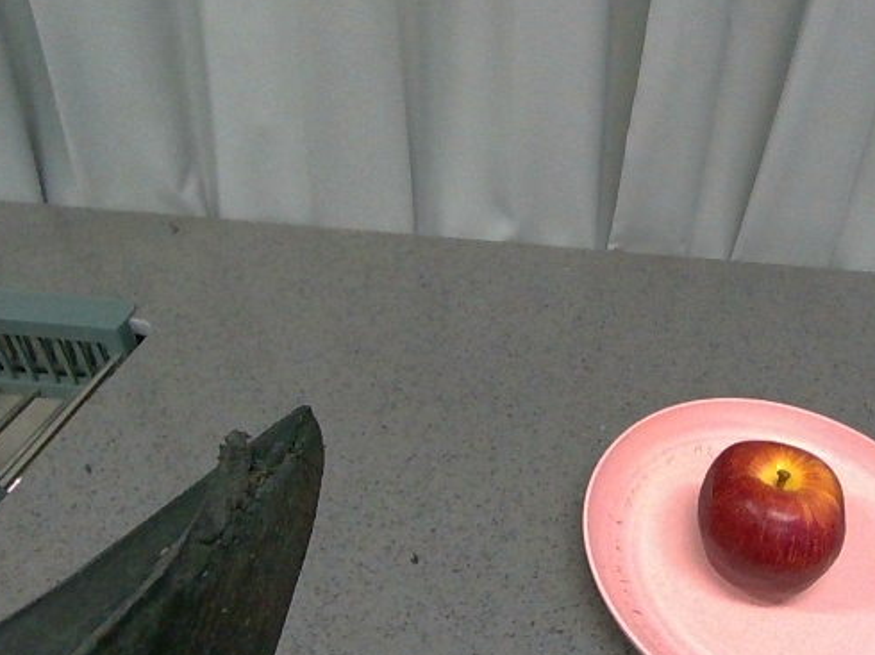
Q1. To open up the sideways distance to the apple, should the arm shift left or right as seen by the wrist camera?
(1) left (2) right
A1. 1

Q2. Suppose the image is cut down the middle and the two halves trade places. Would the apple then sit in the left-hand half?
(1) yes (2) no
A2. 1

